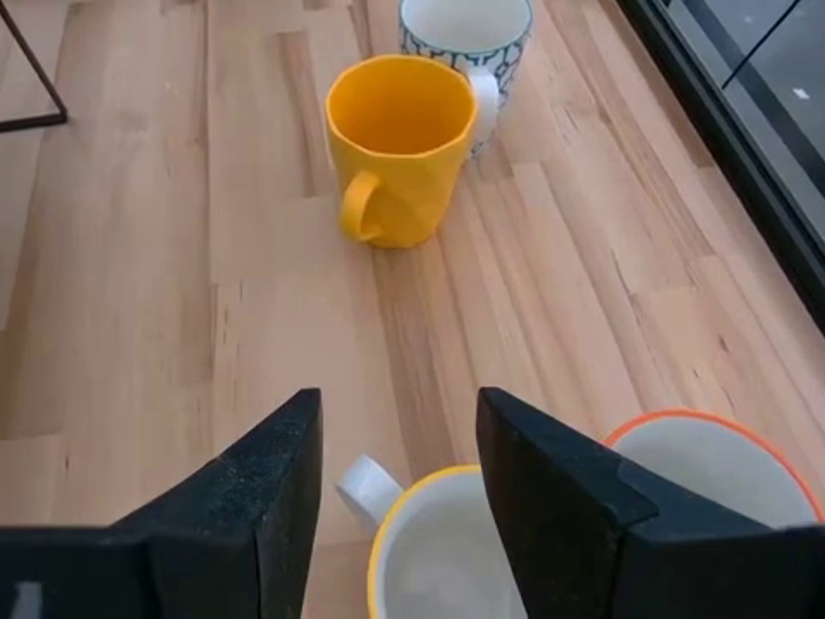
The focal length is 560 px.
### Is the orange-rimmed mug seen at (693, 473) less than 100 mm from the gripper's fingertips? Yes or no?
no

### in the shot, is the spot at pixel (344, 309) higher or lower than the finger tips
higher

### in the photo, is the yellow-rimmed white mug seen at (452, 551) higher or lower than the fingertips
lower

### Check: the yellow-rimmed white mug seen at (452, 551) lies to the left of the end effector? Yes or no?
no

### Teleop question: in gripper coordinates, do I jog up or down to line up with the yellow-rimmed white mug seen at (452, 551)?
down

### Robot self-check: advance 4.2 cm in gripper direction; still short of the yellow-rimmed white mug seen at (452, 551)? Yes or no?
yes

